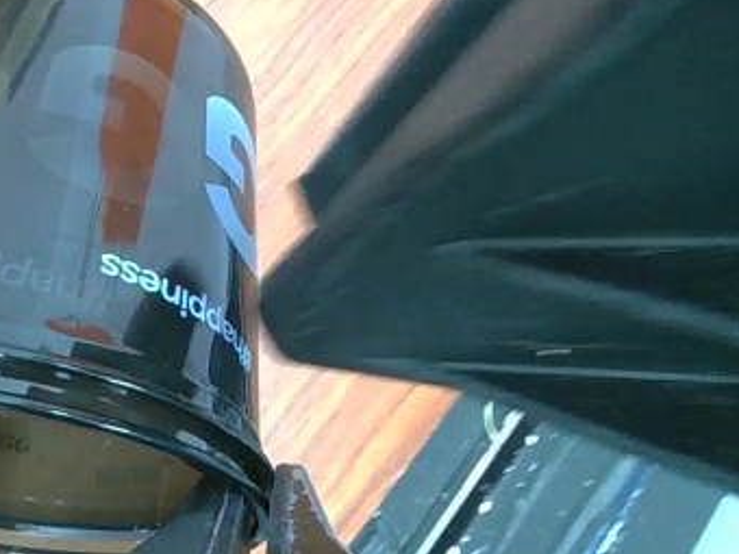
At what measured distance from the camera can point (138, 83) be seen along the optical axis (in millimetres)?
138

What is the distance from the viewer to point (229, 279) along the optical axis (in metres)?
0.133

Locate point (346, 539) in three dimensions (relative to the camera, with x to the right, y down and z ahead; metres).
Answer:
(-0.008, 0.090, 0.286)

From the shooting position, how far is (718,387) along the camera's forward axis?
0.315 feet

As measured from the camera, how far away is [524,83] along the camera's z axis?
71 mm

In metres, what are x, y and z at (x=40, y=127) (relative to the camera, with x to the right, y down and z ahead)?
(-0.049, -0.022, 0.124)

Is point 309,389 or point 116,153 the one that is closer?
point 116,153

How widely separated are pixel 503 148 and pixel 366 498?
0.230 meters

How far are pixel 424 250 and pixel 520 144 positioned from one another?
1.8 cm

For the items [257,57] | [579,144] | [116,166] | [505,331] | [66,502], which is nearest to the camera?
[579,144]

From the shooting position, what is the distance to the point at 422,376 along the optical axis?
111 mm

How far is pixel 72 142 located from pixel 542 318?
2.87 inches

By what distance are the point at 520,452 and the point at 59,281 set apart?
0.258 metres

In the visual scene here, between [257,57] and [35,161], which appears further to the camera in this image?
[257,57]

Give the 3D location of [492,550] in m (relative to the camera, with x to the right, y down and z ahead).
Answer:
(0.047, 0.105, 0.323)

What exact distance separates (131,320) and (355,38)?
208 mm

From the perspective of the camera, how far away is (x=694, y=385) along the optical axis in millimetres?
97

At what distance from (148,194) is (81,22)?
3.7 centimetres

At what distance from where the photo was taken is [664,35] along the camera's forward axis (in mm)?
67

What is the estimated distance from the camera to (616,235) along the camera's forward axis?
0.282 feet

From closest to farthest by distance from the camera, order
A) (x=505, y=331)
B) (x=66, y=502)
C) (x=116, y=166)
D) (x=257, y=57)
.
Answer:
1. (x=505, y=331)
2. (x=116, y=166)
3. (x=66, y=502)
4. (x=257, y=57)

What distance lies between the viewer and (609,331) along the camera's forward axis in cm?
9.7
